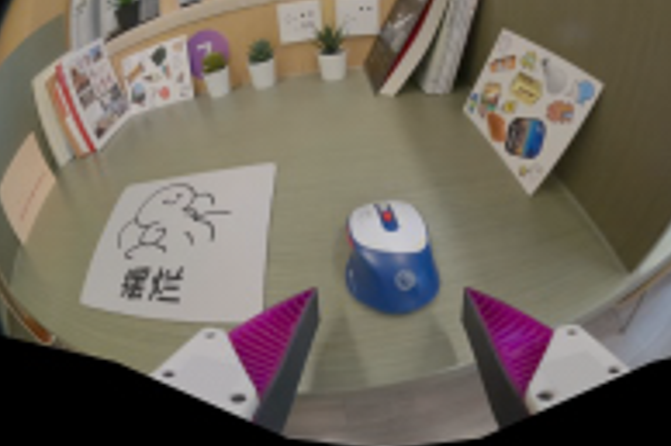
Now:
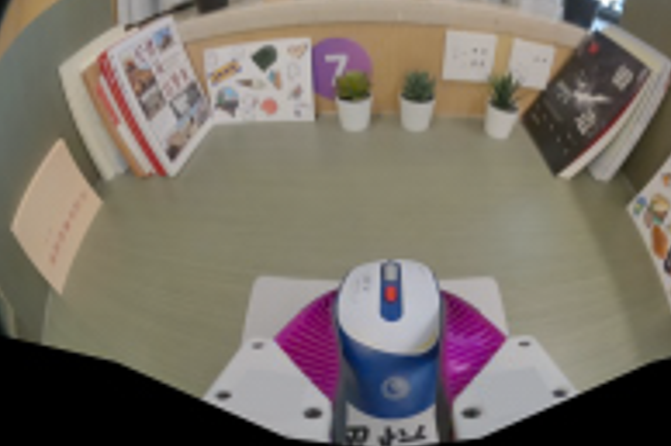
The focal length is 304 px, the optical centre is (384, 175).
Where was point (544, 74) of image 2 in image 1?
[373, 20]
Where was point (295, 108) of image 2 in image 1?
[180, 90]
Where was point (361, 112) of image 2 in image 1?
[221, 80]
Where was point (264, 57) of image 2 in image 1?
[158, 55]
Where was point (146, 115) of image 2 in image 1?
[83, 106]
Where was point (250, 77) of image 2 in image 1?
[151, 73]
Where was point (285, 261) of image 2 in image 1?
[145, 175]
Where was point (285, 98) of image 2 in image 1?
[173, 84]
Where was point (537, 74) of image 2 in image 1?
[365, 21]
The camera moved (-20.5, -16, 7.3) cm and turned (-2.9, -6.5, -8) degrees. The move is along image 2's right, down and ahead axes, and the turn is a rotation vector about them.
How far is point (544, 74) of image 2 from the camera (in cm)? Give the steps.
Same point in image 1: (373, 20)
Lens distortion: too large to triangulate
Depth ≈ 48.1 cm
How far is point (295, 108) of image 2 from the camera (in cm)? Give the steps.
Same point in image 1: (180, 90)
Lens distortion: too large to triangulate
Depth ≈ 51.7 cm
